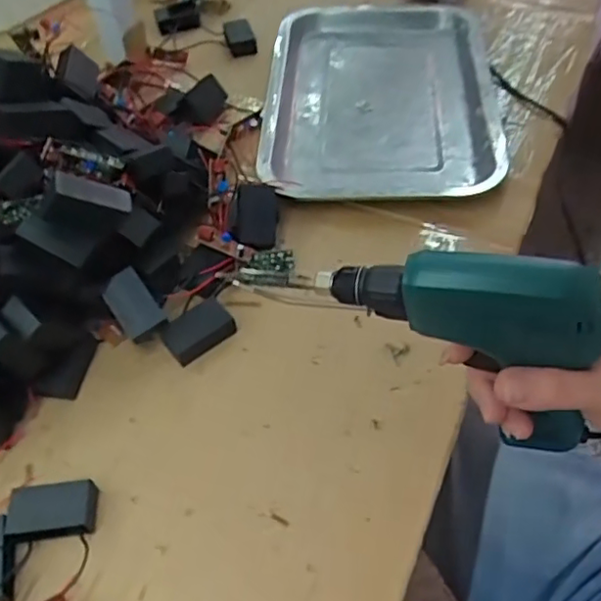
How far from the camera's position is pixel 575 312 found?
260mm

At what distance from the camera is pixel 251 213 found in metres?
0.503

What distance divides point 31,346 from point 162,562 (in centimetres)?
15.6

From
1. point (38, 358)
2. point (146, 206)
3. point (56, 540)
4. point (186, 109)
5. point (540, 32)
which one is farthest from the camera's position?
point (540, 32)

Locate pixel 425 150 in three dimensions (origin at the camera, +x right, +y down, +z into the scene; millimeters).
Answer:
(114, -137, 565)

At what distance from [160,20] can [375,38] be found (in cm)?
25.1

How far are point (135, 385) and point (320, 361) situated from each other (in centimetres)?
13.0

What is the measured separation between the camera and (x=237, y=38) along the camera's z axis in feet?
2.206

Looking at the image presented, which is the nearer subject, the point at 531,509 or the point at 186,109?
the point at 531,509

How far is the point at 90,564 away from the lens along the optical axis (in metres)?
0.359

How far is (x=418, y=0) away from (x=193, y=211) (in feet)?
1.352

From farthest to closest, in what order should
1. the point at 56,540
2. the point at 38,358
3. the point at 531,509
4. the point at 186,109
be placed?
the point at 186,109 → the point at 531,509 → the point at 38,358 → the point at 56,540

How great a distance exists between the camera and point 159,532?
36.7 centimetres

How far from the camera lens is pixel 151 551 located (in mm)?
361

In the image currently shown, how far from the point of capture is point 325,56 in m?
0.670

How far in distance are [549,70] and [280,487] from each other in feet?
1.677

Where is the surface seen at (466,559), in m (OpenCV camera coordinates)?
(0.149, 0.232, 0.549)

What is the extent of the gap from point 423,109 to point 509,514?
377 millimetres

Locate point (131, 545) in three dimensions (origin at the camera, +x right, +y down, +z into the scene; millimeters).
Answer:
(-100, 146, 365)

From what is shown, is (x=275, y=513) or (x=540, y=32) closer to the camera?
(x=275, y=513)

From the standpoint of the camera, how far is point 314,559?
1.147 feet

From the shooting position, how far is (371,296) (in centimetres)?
29.5

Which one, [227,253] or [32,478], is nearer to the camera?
[32,478]
